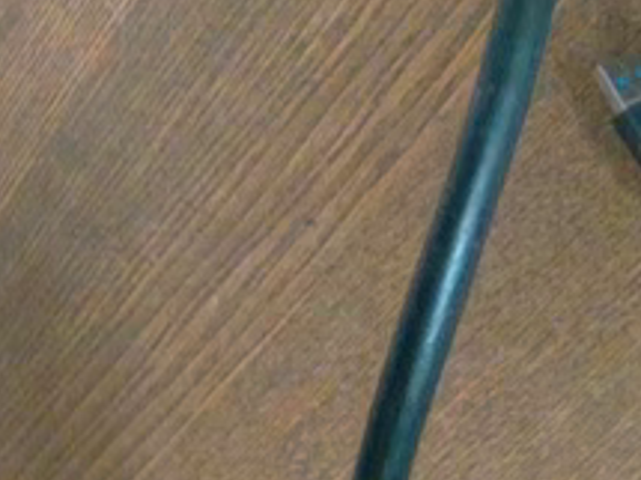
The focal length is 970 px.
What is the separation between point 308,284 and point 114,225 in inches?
2.92

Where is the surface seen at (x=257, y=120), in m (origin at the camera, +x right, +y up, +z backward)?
(-0.018, 0.035, -0.292)

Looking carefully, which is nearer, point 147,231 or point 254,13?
point 254,13

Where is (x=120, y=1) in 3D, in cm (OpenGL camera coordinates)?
(-6.3, 7.5, -31.3)

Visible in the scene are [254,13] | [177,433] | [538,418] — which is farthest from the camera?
[177,433]

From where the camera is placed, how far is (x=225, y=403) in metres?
0.303

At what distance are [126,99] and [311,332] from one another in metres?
0.097

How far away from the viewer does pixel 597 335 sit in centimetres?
24.6

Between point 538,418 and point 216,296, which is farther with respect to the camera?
point 216,296

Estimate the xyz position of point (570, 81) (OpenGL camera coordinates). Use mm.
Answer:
(64, 40, -246)

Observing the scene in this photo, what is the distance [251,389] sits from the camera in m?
0.298

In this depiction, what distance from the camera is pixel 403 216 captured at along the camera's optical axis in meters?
0.270

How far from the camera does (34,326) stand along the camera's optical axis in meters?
0.340

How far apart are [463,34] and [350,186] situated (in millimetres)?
53

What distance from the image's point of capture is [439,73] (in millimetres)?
263

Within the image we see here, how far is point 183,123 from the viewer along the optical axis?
0.304 m

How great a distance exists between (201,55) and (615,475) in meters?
0.171

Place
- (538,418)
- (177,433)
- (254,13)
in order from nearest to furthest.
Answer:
(538,418)
(254,13)
(177,433)

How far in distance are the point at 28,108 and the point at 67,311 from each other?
0.230ft

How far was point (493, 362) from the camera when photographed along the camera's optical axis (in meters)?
0.260

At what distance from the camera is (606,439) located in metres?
0.246

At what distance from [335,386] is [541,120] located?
0.097 meters
